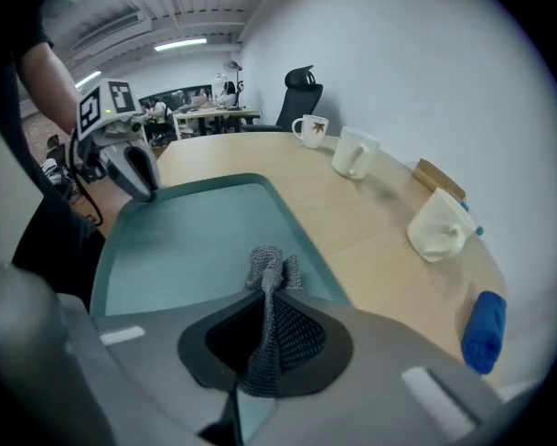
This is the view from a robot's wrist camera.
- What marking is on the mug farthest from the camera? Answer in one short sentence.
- It has a reddish leaf-like design on its side.
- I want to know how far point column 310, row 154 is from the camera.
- 0.362 m
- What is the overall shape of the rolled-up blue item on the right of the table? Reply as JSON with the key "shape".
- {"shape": "cylinder"}
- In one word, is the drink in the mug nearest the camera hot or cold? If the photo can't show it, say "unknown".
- Unknown
